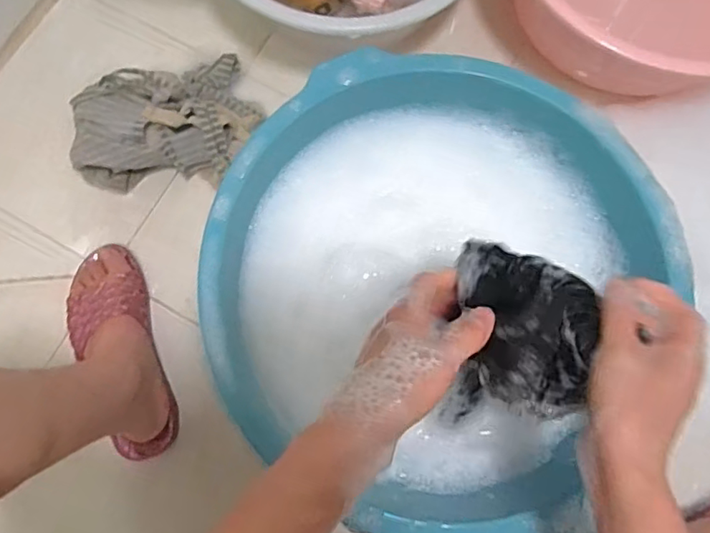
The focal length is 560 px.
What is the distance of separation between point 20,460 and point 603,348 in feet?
1.229

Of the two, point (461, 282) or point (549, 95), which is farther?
point (549, 95)

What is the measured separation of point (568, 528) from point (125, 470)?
418 mm

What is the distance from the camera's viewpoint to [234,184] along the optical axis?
0.464 meters

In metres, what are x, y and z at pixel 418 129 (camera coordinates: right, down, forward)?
(0.062, -0.135, 0.537)

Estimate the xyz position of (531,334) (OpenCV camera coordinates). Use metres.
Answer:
(0.110, 0.040, 0.360)

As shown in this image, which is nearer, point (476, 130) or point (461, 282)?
point (461, 282)

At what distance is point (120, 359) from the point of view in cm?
51.9

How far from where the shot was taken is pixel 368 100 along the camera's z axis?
521 millimetres

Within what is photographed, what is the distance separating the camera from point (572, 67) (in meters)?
0.657

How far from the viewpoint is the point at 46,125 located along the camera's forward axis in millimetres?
666

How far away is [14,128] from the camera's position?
0.667m

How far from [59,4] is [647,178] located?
72.3cm

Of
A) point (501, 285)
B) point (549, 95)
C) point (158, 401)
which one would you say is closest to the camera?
point (501, 285)

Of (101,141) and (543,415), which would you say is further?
(101,141)

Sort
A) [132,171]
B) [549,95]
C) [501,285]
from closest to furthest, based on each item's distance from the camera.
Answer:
[501,285]
[549,95]
[132,171]

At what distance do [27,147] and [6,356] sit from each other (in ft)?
0.820

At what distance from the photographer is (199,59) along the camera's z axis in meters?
0.686

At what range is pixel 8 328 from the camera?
62.8cm

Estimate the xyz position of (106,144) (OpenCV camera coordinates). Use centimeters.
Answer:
(-27.4, -13.5, 59.2)

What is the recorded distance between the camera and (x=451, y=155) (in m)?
0.540

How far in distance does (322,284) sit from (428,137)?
0.578 ft

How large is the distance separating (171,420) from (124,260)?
0.181 m
